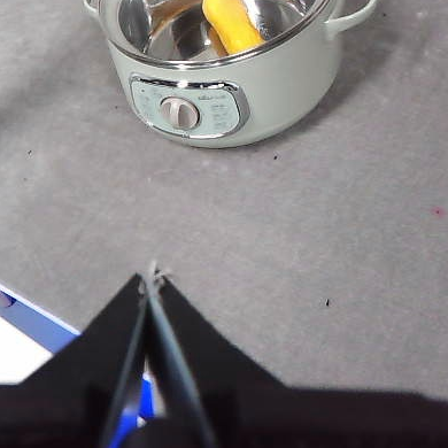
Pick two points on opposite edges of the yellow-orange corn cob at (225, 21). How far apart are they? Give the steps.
Actual size: about 3.8 cm
Opposite edges: (213, 28), (246, 11)
Size in pixels = sqrt((246 - 213)^2 + (28 - 11)^2) = 37 px
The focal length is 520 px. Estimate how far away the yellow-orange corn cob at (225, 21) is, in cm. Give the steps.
Depth = focal length * actual size / size in pixels = 520 * 3.8 / 37 = 53.4 cm
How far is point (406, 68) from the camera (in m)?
0.559
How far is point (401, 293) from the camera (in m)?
0.431
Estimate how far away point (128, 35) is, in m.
0.551
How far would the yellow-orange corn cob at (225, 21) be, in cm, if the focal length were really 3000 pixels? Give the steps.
Depth = focal length * actual size / size in pixels = 3000 * 3.8 / 37 = 308.1 cm
